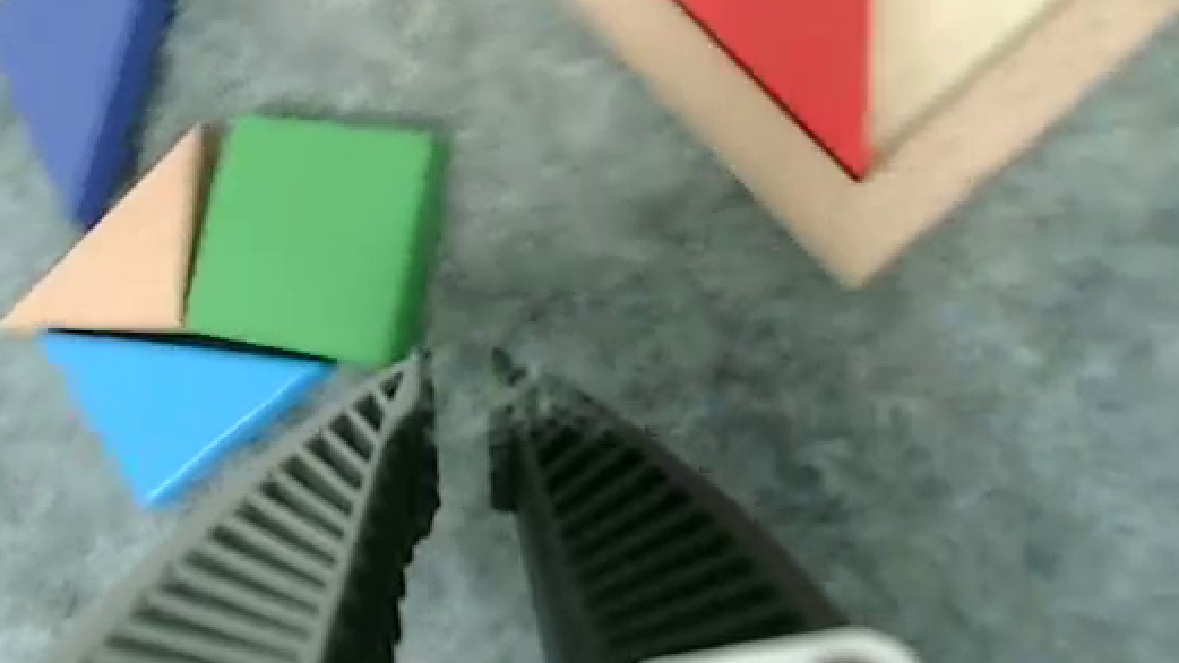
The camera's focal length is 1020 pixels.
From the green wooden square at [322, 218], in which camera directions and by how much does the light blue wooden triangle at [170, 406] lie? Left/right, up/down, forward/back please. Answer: 0.022 metres to the left, 0.028 metres down, 0.000 metres back.
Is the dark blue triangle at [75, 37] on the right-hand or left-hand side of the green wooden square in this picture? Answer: Left.
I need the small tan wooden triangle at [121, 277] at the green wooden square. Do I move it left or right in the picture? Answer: Right.
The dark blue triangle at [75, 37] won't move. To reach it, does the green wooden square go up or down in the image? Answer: Up.
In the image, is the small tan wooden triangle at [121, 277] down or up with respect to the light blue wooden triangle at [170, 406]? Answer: Up.
